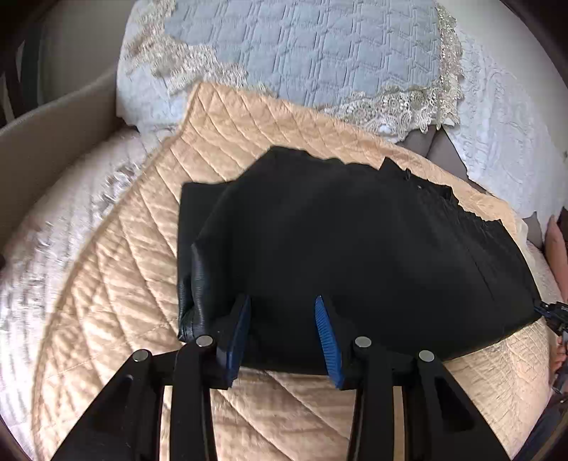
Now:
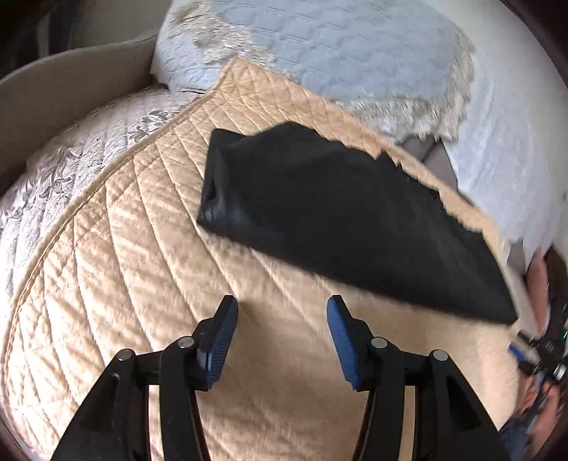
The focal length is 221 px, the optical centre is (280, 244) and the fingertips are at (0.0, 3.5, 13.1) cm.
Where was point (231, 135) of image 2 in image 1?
[205, 189]
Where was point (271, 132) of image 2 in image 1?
[256, 167]
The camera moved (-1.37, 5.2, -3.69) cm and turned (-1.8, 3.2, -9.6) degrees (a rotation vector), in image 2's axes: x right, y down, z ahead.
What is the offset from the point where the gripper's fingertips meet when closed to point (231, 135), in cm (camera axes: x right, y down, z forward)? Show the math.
In image 1: (205, 189)
Lens distortion: too large to triangulate
Depth by eye ≈ 21.6 cm
Right of the camera ≈ -5.3 cm
Down from the camera ≈ -11.8 cm
From the fingertips = (right, down, depth) - fingertips = (-5.3, -11.8, 21.6) - (0.0, 3.5, 13.1) = (-5.3, -15.3, 8.5) cm
Between the fingers? no
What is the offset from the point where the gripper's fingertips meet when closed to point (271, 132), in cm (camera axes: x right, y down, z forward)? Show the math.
In image 1: (256, 167)
Lens distortion: too large to triangulate
Depth by eye ≈ 23.1 cm
Right of the camera ≈ -1.1 cm
Down from the camera ≈ -13.0 cm
From the fingertips = (right, down, depth) - fingertips = (-1.1, -13.0, 23.1) - (0.0, 3.5, 13.1) = (-1.1, -16.5, 10.0) cm
Between the fingers? no
